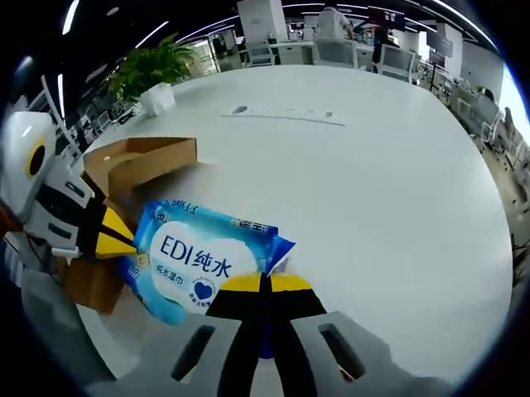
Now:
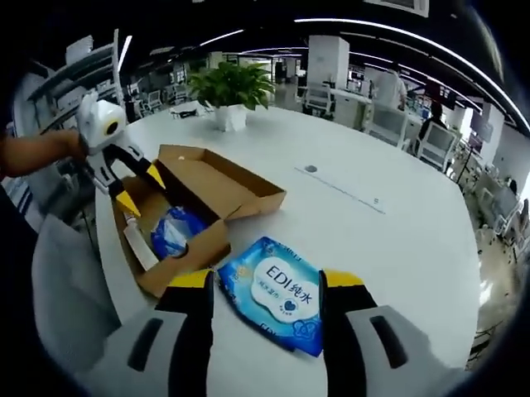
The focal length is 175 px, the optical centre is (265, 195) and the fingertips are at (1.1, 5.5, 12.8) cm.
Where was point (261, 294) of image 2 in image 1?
[164, 284]
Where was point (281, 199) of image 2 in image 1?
[191, 150]
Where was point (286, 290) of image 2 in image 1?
[189, 267]
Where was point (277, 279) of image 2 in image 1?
[174, 255]
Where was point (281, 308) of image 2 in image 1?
[193, 299]
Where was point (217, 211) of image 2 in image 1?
[104, 190]
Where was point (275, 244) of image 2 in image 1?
[163, 204]
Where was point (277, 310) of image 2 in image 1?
[189, 303]
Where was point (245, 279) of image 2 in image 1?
[146, 270]
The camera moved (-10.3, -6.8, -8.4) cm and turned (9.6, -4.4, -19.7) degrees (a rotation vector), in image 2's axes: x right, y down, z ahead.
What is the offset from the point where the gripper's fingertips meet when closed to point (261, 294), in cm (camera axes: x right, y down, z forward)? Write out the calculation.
Match in image 1: (164, 284)
Lens distortion: too large to triangulate
Depth by eye ~ 20.8 cm
Right of the camera ~ -0.6 cm
Down from the camera ~ 13.2 cm
Offset = (right, down, depth) - fingertips = (-0.6, 13.2, 20.8) - (1.1, 5.5, 12.8) = (-1.7, 7.7, 8.0) cm
Is that point where the fingertips would close? no
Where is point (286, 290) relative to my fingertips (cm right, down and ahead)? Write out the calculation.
Match in image 1: (189, 267)
Lens distortion: too large to triangulate
Depth by eye ~ 21.1 cm
Right of the camera ~ 2.8 cm
Down from the camera ~ 12.9 cm
Offset = (right, down, depth) - fingertips = (2.8, 12.9, 21.1) - (1.1, 5.5, 12.8) = (1.7, 7.4, 8.3) cm
Is that point where the fingertips would close? no
